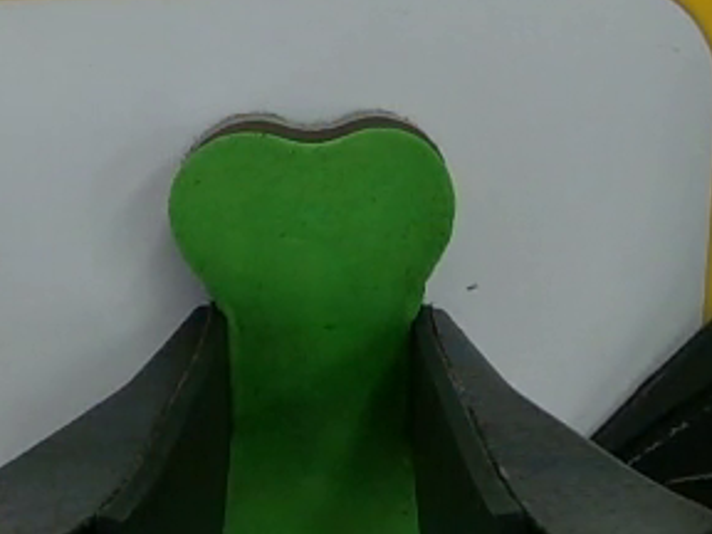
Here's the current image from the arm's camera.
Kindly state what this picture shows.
The picture shows a close view of a green, bone-shaped object between two dark gripper fingers above a white surface.
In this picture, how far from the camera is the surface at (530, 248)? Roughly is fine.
0.16 m
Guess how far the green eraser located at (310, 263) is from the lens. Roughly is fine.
0.14 m
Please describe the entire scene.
A green object with a rounded, two-lobed end is positioned between two dark gripper fingers. Beneath it lies a plain white surface with a small dark speck on it. Yellow is visible along the right edge, and part of a black item appears at the lower right.
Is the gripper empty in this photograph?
No, the gripper has an object between its fingers.
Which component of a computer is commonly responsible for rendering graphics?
The graphics processing unit (GPU).
